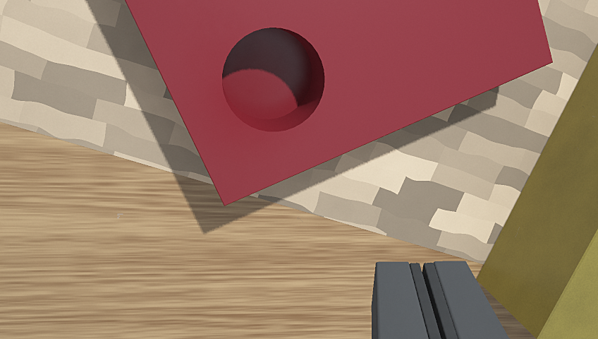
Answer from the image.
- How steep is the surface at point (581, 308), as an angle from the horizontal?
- 0°.
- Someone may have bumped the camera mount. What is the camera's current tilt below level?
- 72°.
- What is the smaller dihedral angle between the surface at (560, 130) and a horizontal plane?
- 90°.
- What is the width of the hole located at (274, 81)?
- 2 in.
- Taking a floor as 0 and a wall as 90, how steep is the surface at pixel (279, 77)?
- 0°.
